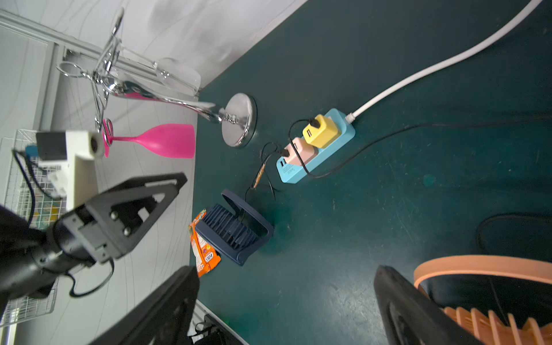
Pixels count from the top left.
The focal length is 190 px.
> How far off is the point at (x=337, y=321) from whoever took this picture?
Estimated at 30.4 centimetres.
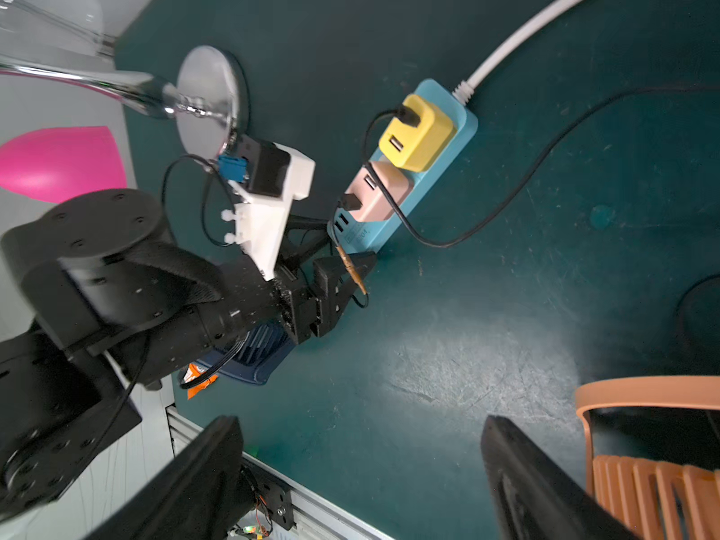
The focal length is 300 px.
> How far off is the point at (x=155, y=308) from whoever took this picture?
Estimated at 17.2 centimetres.
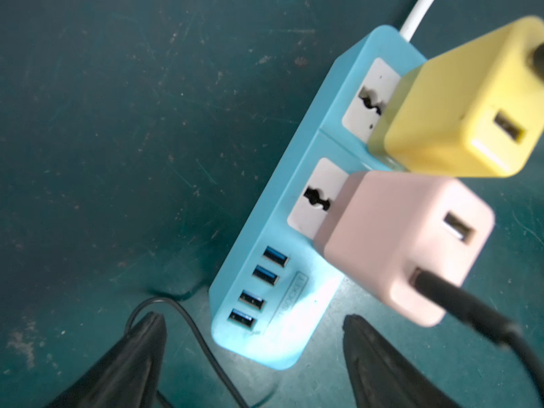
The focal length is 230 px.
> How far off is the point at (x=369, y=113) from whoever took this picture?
Estimated at 10.5 centimetres.
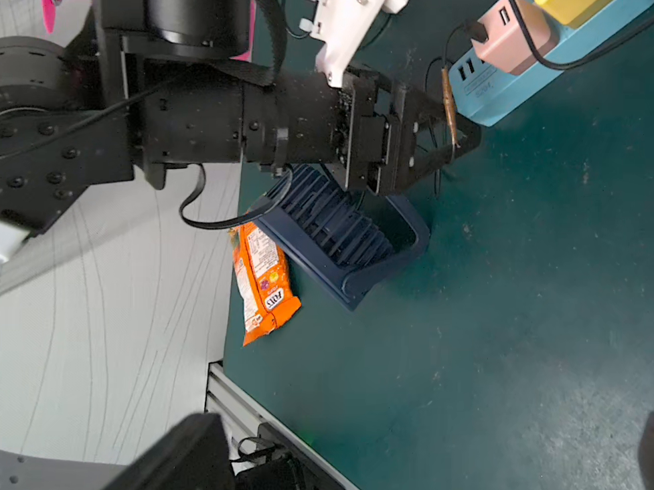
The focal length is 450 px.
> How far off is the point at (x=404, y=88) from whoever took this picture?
Estimated at 25.7 centimetres.
